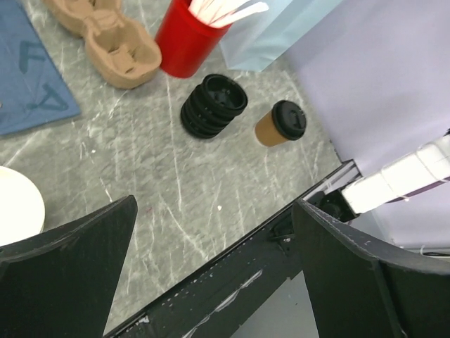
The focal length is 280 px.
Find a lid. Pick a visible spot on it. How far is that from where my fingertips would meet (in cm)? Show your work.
Where the fingertips would meet: pixel (213, 203), depth ≈ 14.9 cm
Lid: pixel (288, 115), depth ≈ 55.7 cm
Ahead = object depth − fingertip depth = 55.7 − 14.9 = 40.8 cm
Right of the fingertips ≈ 13.7 cm
Down from the fingertips ≈ -12.9 cm
Total distance = √(ahead² + right² + down²) = √(40.8² + 13.7² + (-12.9)²) = 44.9 cm
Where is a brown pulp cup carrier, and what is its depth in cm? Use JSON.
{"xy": [124, 53], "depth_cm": 49.1}
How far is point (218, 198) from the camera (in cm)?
54.0
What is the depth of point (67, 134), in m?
0.431
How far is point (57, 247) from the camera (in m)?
0.081
